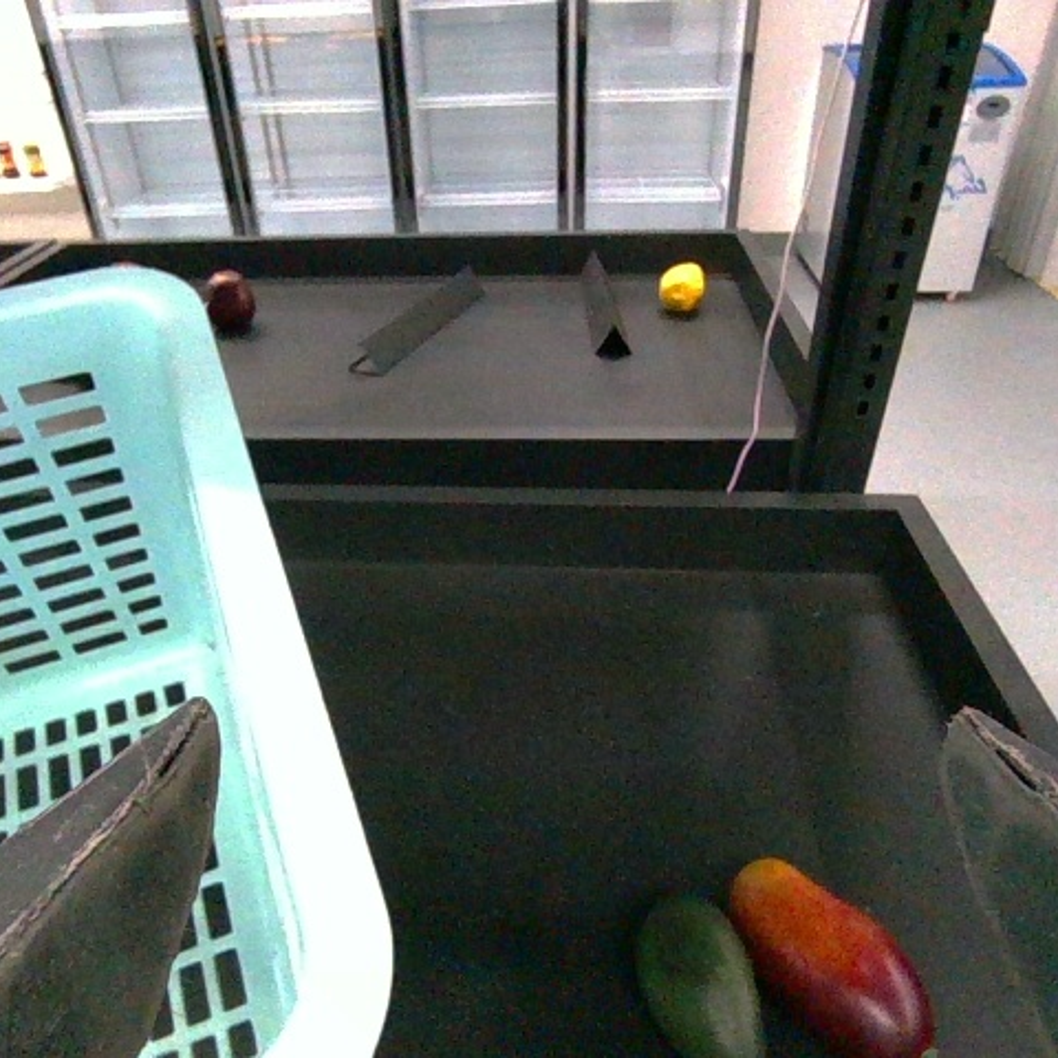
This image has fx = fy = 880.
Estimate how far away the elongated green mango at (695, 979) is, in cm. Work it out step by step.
Actual span ≈ 5.9 cm
Endpoints: (640, 987), (753, 971)
Apparent span = √((753 - 640)² + (987 - 971)²) = 114 px
Depth = focal length × actual span / apparent span = 880 × 5.9 / 114 = 45.5 cm
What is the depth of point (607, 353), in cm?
125.4
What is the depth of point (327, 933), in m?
0.16
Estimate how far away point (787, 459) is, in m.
0.87
